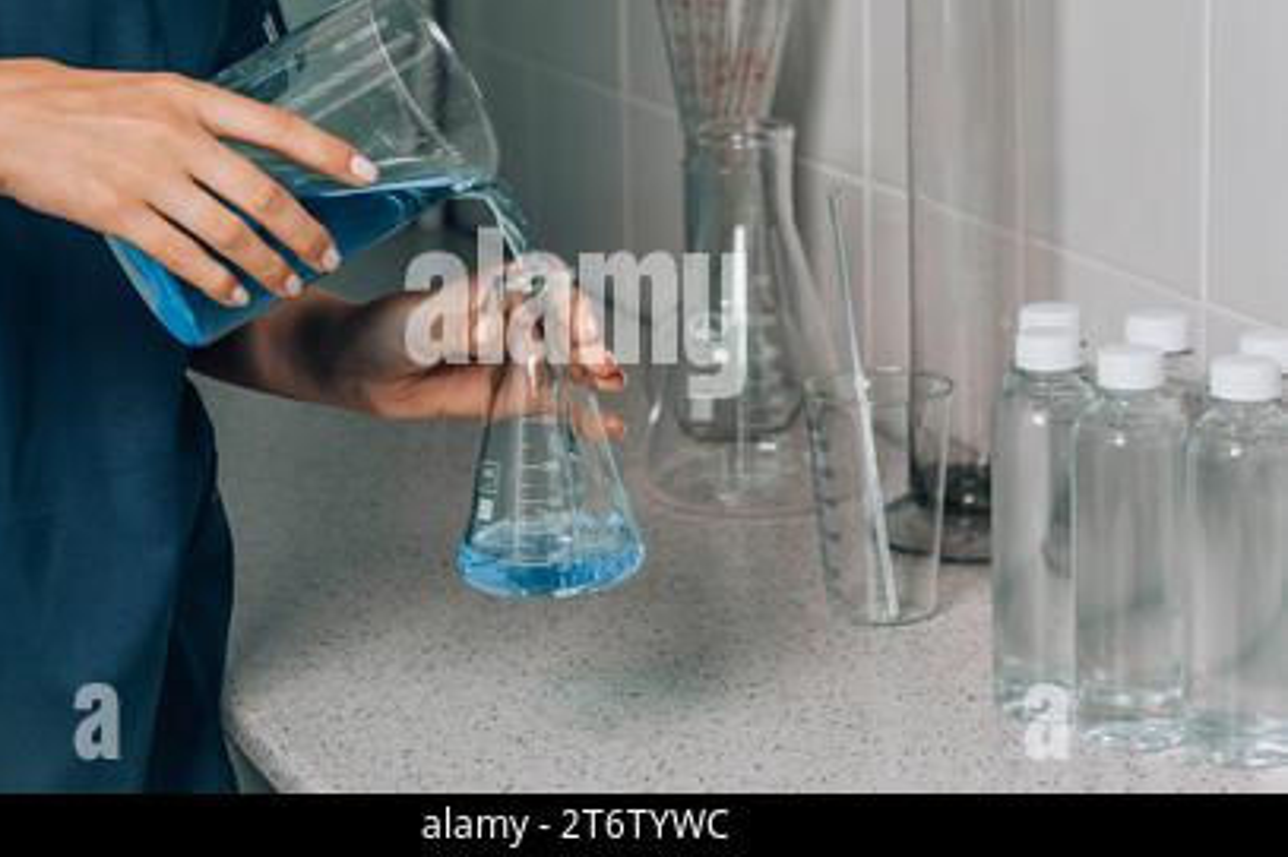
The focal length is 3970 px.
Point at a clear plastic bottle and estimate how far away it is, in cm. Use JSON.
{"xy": [1128, 558], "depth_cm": 148.2}
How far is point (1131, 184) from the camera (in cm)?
165.6
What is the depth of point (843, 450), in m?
1.639
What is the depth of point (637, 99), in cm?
214.2
